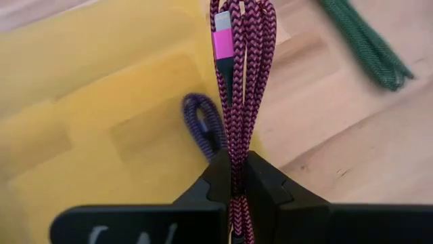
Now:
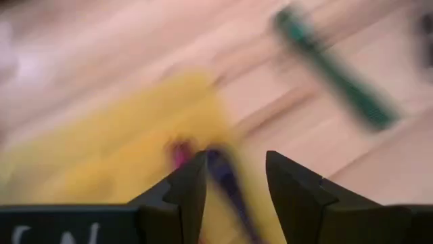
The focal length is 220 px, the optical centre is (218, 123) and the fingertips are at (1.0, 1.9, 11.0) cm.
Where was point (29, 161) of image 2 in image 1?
out of view
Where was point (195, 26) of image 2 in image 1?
out of view
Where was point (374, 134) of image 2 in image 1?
[382, 95]
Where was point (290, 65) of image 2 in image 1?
[298, 4]
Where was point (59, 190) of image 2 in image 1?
[6, 134]
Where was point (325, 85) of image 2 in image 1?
[335, 32]
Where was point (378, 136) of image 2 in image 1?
[385, 98]
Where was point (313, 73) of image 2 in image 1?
[323, 16]
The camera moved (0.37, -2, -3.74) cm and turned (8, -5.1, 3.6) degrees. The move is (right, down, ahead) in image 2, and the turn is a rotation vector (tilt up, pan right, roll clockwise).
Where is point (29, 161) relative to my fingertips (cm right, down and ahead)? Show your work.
Same point in image 1: out of view, so can't triangulate
Depth ~ 22.7 cm
Right of the camera ~ -19.8 cm
Down from the camera ~ 4.0 cm
Offset = (right, down, depth) - fingertips = (-19.8, 4.0, 22.7) - (1.0, 1.9, 11.0) = (-20.8, 2.1, 11.7) cm
Between the fingers? no
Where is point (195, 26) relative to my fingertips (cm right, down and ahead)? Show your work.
Same point in image 1: out of view, so can't triangulate
Depth ~ 26.0 cm
Right of the camera = (x - centre x) * depth / focal length = (195 - 218) * 26.0 / 220 = -2.7 cm
Down from the camera = (y - centre y) * depth / focal length = (26 - 123) * 26.0 / 220 = -11.5 cm
Offset = (right, down, depth) - fingertips = (-2.7, -11.5, 26.0) - (1.0, 1.9, 11.0) = (-3.7, -13.4, 15.0) cm
Between the fingers? no
